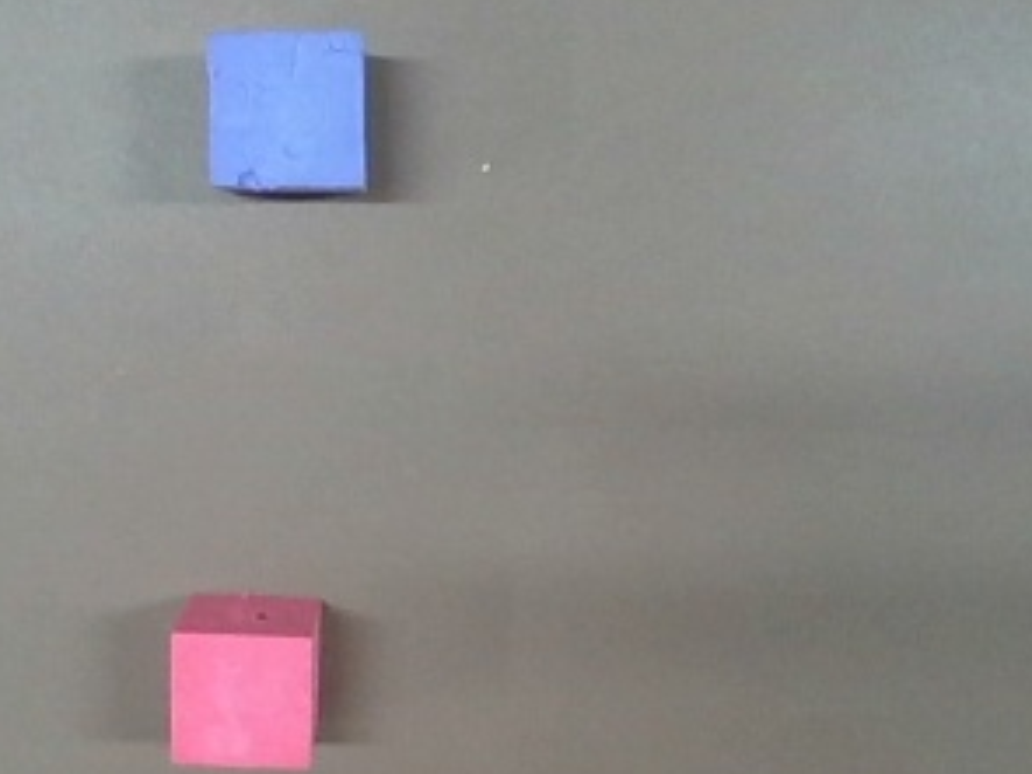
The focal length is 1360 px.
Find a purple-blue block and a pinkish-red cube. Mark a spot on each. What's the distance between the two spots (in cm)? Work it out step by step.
Purple-blue block: at (285, 89), depth: about 52.7 cm
Pinkish-red cube: at (246, 649), depth: about 56.7 cm
Difference across the image: about 22.3 cm
Depth difference = 56.7 - 52.7 = 4.0 cm
Straight-line distance = sqrt(difference across the image^2 + depth difference^2) = sqrt(22.3^2 + 4.0^2) = 22.7 cm
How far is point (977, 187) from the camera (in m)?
0.591
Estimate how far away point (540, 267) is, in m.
0.597
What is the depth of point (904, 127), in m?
0.587
